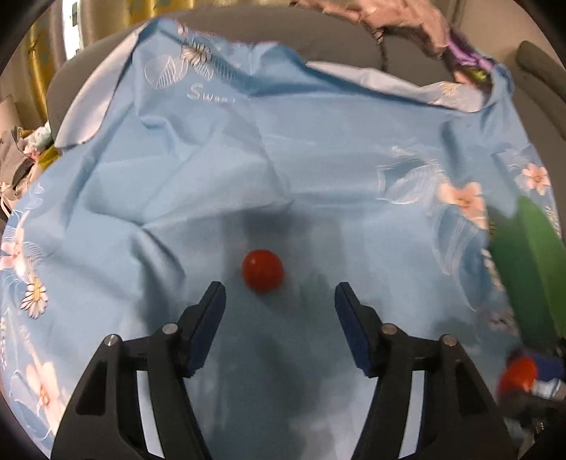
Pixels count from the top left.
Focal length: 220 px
What distance is there between the small red tomato @ [263, 270] and the blue flowered cloth @ [247, 159]?
About 3.8 inches

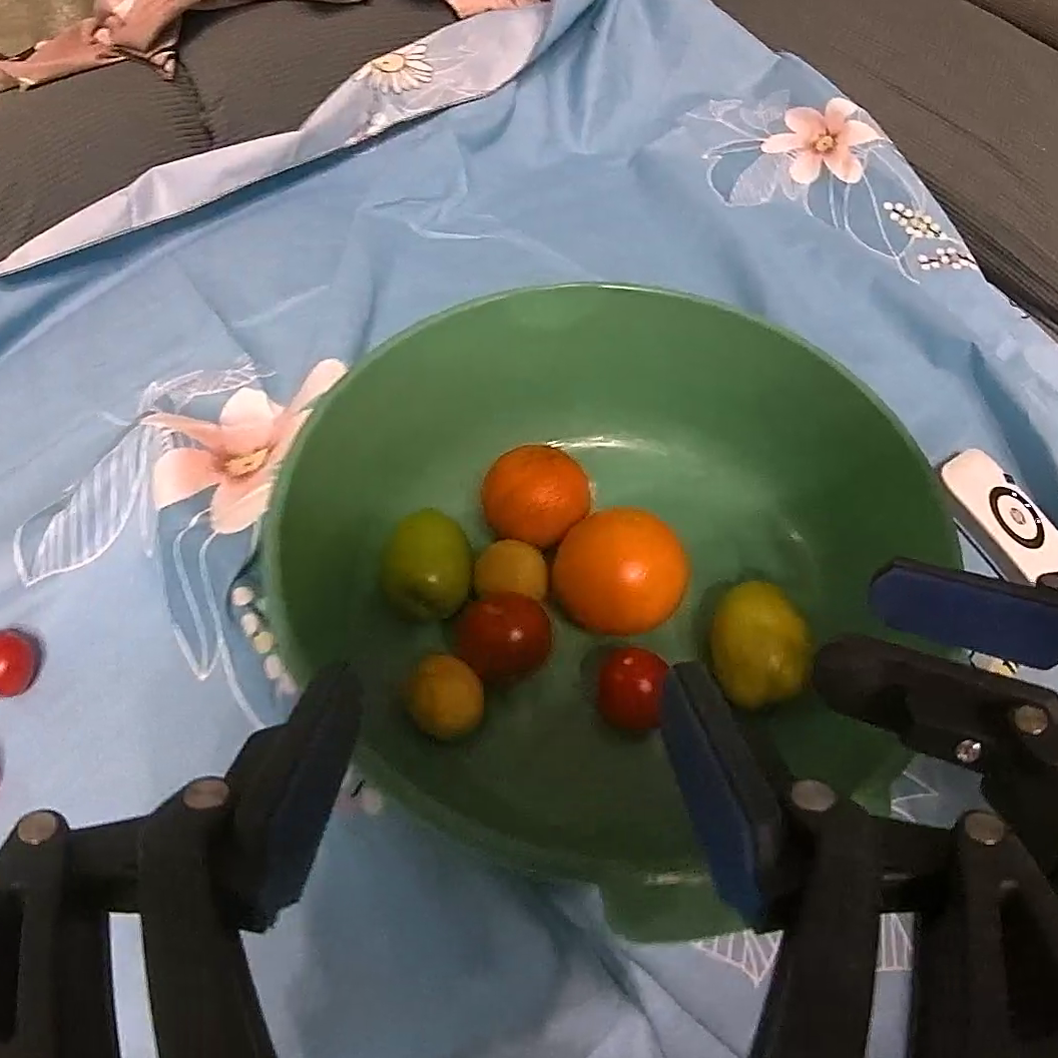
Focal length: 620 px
What distance is there between the blue cloth @ [417, 195] and the oranges @ [619, 568]?
About 12.8 inches

